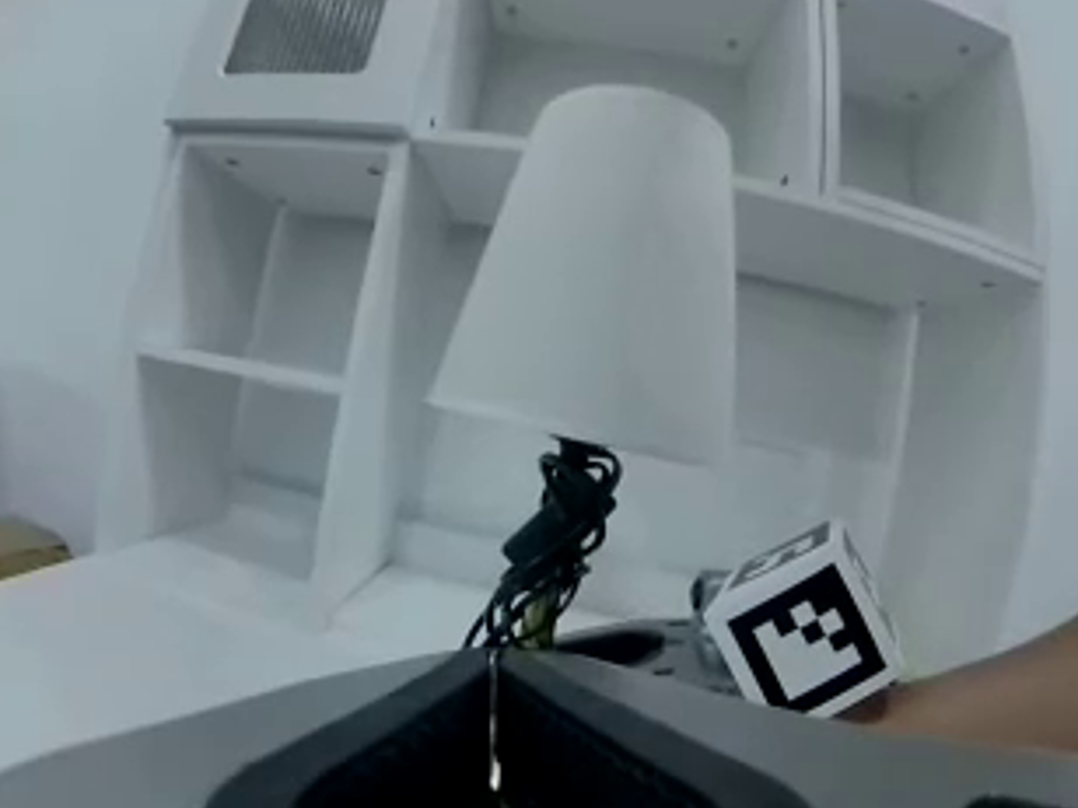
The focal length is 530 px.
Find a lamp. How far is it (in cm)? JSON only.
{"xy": [593, 292], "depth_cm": 21.8}
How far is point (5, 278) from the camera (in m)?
0.86
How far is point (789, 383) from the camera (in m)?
0.67
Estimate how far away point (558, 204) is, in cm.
23.3
